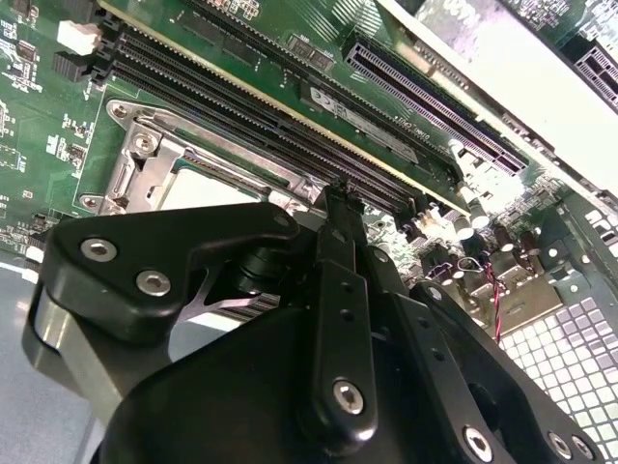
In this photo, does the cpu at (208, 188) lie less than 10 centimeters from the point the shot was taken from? no
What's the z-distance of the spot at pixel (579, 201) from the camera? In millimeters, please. about 176 millimeters
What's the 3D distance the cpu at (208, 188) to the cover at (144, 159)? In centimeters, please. about 2.9 centimeters
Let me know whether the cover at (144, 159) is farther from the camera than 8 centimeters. yes
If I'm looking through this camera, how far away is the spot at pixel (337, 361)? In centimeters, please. about 6.9 centimeters
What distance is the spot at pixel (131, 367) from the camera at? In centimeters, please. about 6.6 centimeters
